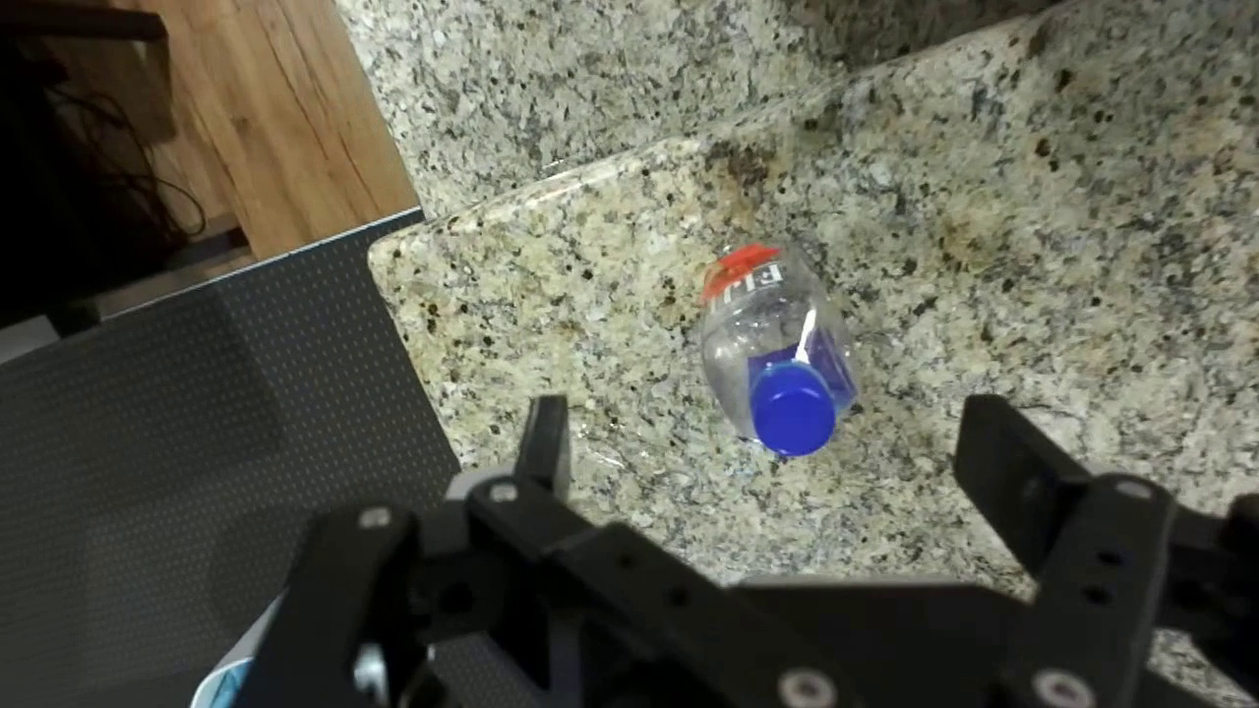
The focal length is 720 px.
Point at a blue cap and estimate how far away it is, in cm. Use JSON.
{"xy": [793, 404], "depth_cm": 23.4}
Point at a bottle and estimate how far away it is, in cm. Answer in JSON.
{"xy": [775, 340], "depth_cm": 28.8}
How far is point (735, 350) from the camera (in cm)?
30.0
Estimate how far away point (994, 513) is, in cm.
14.5
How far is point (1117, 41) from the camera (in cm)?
36.9
